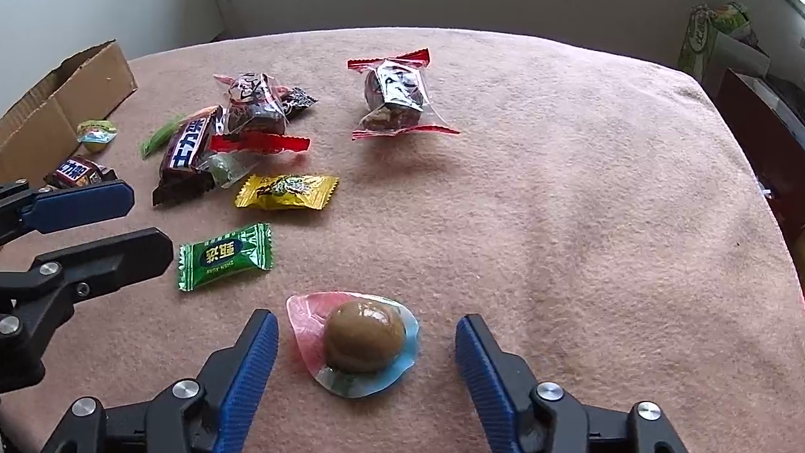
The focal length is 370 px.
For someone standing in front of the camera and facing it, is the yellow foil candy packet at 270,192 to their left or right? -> right
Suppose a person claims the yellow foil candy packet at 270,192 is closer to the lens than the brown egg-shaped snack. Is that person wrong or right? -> wrong
